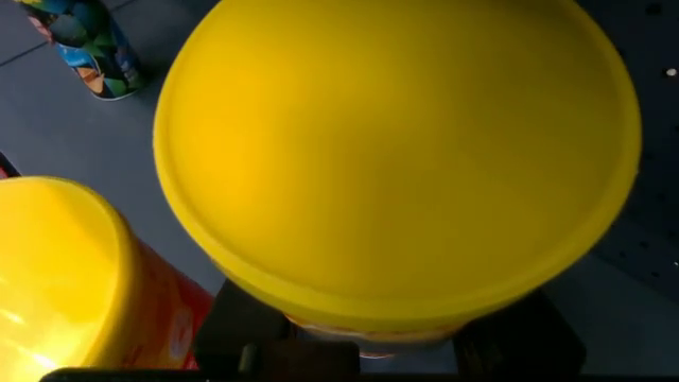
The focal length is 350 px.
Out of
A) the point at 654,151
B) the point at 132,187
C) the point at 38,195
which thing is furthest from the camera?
the point at 132,187

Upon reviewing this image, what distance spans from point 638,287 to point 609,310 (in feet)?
0.124

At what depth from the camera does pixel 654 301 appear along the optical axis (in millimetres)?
284

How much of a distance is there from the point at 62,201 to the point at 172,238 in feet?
0.759

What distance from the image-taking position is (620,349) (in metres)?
0.263

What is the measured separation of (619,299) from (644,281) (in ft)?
0.095

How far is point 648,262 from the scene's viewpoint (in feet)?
0.910

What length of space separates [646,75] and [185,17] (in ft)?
1.620

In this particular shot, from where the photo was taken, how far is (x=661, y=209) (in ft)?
0.797

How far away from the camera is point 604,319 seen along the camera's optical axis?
274mm

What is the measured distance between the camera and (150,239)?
11.98 inches

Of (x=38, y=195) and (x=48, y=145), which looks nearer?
(x=38, y=195)

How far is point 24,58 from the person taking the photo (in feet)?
1.464

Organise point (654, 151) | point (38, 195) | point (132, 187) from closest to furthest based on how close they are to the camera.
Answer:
point (38, 195), point (654, 151), point (132, 187)

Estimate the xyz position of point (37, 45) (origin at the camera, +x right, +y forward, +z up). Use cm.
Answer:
(-40.0, 46.2, 19.5)

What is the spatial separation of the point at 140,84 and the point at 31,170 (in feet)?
0.452

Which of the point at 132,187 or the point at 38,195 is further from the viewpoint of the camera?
the point at 132,187

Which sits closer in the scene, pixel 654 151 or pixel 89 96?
pixel 654 151

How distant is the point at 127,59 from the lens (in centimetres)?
36.7

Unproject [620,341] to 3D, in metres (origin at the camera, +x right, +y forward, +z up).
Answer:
(0.216, 0.267, -0.115)

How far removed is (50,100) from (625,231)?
0.592 m

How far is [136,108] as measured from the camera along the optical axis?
391mm

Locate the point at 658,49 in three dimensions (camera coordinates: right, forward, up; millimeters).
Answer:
(171, 187, 76)
